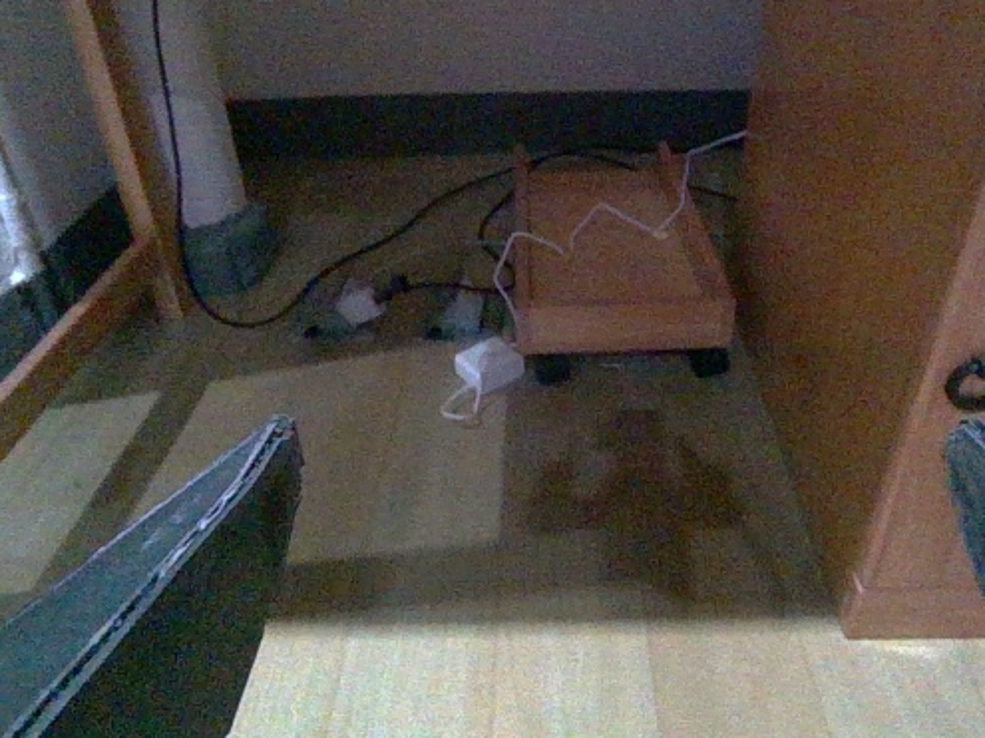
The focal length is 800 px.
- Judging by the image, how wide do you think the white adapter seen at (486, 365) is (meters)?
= 0.072
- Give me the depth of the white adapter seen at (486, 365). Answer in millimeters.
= 947
